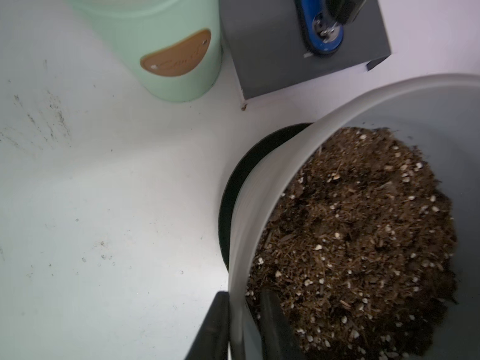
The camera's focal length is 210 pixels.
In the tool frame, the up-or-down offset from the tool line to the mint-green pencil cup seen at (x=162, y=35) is 10.7 centimetres up.
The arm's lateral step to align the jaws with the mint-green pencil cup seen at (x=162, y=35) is 5.3 centimetres to the left.
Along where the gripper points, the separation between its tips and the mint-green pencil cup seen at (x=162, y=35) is 9.5 centimetres.
